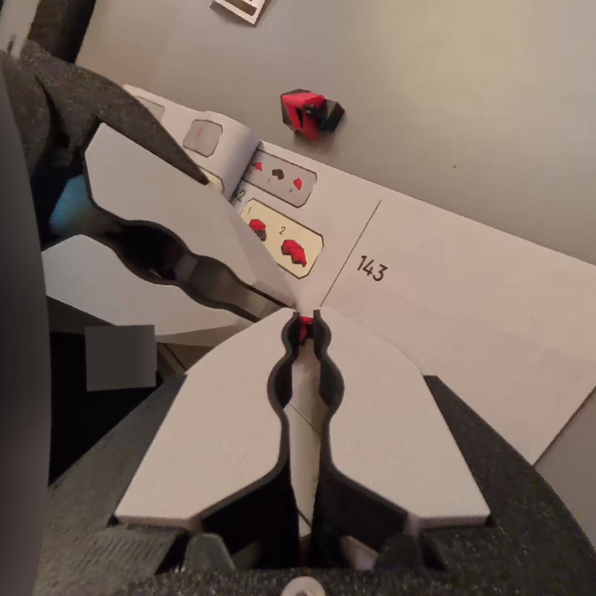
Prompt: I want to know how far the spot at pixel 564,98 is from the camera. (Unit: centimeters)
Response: approximately 11.9 centimeters

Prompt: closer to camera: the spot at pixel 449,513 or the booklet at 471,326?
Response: the spot at pixel 449,513

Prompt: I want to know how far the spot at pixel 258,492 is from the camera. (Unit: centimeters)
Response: approximately 6.5 centimeters

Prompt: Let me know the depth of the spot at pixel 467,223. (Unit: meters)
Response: approximately 0.127 meters

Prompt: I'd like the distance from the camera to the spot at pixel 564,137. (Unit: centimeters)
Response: approximately 11.6 centimeters

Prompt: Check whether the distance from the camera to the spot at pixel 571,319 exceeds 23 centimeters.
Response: no

